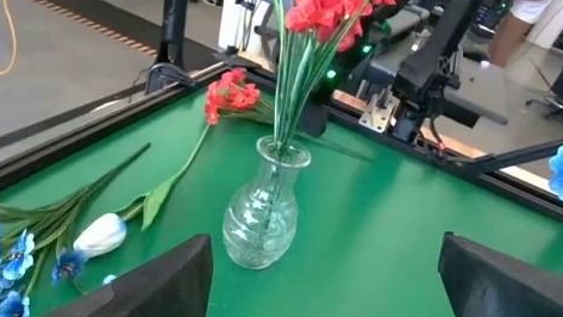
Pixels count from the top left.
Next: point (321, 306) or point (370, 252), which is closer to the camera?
Point (321, 306) is nearer.
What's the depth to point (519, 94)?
Depth: 480.0 centimetres.
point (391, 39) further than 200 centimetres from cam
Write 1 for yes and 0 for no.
0
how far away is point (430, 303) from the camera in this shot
About 42.1 centimetres.
